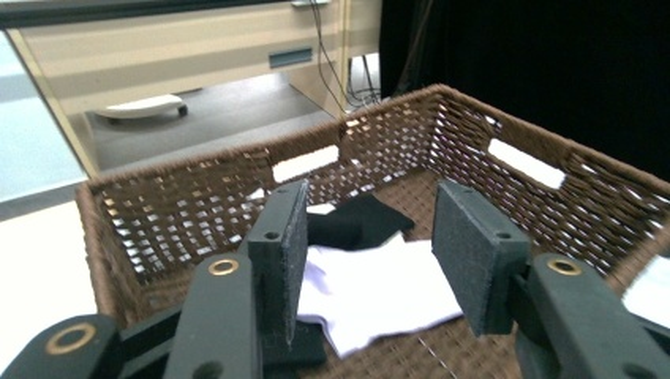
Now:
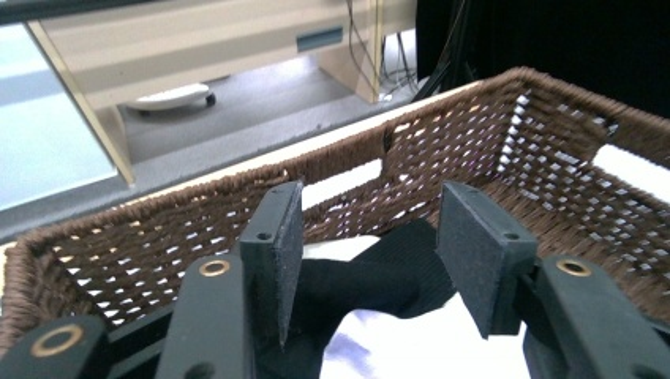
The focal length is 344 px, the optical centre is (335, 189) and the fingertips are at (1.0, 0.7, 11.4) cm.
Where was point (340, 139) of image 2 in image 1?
[307, 128]
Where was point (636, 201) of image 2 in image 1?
[513, 178]
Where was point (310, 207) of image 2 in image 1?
[285, 180]
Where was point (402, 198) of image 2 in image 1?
[354, 178]
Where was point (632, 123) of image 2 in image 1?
[507, 123]
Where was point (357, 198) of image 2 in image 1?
[319, 175]
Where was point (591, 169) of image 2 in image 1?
[487, 157]
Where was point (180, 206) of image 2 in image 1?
[191, 168]
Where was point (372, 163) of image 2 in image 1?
[329, 148]
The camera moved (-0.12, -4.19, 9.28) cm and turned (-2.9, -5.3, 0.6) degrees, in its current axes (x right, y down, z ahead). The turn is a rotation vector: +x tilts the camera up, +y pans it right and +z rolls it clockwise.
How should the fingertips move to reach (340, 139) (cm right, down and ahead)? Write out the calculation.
Match in image 1: (307, 128)
Lens distortion: small
Without the rotation = (307, 128) rotated by (2.9, 5.3, -0.6) degrees = (338, 110)
Disparity in y = 110 - 139 = -29 px
Pixels from centre = 110 - 189 = -79 px
Depth = (focal length * move down - pixels from centre * move ahead) / disparity = (344 * (-4.19) - (-79) * 9.28) / (-29) = (-1441.36 - (-733.12)) / (-29) = -708.24 / (-29) = 24.4 cm
Right of the camera = (x - centre x) * depth / focal length = (340 - 335) * 24.4 / 344 = 0.4 cm
Down from the camera = (y - centre y) * depth / focal length = (139 - 189) * 24.4 / 344 = -3.5 cm
From the fingertips = (right, down, depth) - fingertips = (0.4, -3.5, 24.4) - (1.0, 0.7, 11.4) = (-0.6, -4.2, 13.0) cm
Between the fingers? no
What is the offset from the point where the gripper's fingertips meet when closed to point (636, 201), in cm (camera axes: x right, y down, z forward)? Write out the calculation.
Match in image 1: (513, 178)
Lens distortion: small
Without the rotation = (513, 178) rotated by (2.9, 5.3, -0.6) degrees = (556, 157)
Disparity in x = 556 - 636 = -80 px
Pixels from centre = 556 - 335 = 221 px
Depth = (focal length * move right - pixels from centre * move ahead) / disparity = (344 * (-0.12) - 221 * 9.28) / (-80) = (-41.28 - 2050.88) / (-80) = -2092.16 / (-80) = 26.2 cm
Right of the camera ≈ 23.2 cm
Down from the camera ≈ 0.9 cm
From the fingertips = (right, down, depth) - fingertips = (23.2, 0.9, 26.2) - (1.0, 0.7, 11.4) = (22.2, 0.2, 14.8) cm
Between the fingers? no
